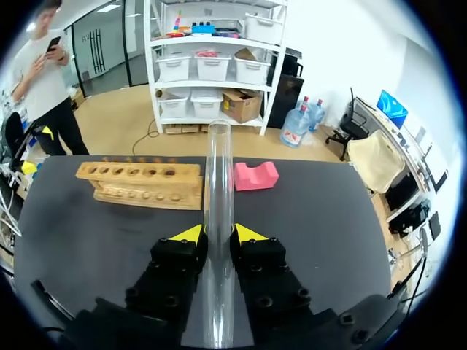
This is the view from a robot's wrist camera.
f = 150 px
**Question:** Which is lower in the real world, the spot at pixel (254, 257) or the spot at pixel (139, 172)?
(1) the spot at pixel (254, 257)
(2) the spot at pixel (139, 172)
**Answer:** 2

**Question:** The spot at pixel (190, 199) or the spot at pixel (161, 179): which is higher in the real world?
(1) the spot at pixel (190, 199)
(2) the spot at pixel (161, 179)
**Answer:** 2

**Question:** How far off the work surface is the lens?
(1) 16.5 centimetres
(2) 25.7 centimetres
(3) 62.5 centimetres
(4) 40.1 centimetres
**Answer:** 2

